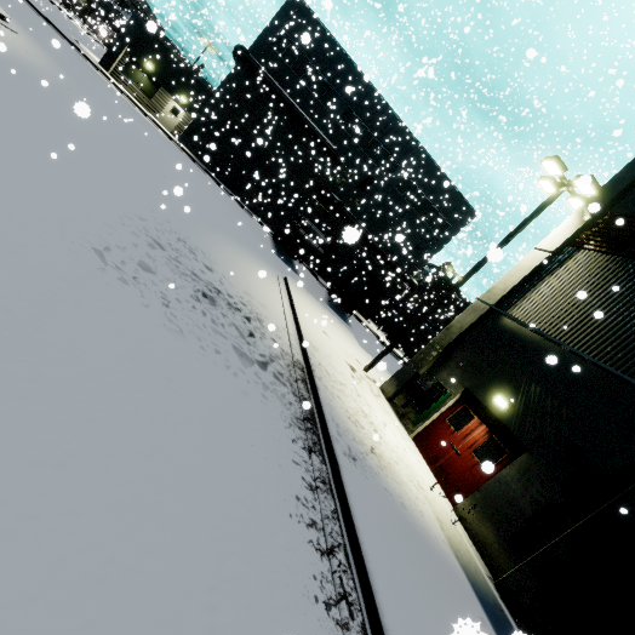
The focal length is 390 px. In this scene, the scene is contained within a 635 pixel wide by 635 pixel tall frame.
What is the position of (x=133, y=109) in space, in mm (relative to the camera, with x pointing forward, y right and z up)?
(27921, -13498, 15187)

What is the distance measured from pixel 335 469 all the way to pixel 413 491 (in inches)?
120

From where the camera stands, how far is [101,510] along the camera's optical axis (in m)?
2.84

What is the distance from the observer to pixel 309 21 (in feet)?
107

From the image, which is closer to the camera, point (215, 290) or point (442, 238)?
point (215, 290)

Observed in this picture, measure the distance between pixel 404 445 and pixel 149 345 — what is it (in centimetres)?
829

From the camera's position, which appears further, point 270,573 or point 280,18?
point 280,18

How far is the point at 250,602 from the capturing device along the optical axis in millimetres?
3286

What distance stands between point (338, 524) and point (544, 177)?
15133 mm

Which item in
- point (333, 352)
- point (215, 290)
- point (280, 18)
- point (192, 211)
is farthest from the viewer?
point (280, 18)

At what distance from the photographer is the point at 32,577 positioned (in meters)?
2.18

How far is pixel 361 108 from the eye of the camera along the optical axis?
35.2 m

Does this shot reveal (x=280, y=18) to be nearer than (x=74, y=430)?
No

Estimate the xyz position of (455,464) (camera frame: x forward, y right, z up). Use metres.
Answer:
(10.83, 3.74, -4.05)

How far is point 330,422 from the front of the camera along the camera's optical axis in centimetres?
762

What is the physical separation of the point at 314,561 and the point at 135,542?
2.33 metres

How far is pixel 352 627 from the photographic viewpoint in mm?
3949

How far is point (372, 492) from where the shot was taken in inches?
261

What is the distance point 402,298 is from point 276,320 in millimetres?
44603

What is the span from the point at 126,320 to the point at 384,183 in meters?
35.6

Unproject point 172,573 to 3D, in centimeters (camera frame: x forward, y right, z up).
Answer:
(290, -114, -201)

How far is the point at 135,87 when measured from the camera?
105 feet

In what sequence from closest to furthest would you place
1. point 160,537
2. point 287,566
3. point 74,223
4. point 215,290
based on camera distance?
point 160,537
point 287,566
point 74,223
point 215,290
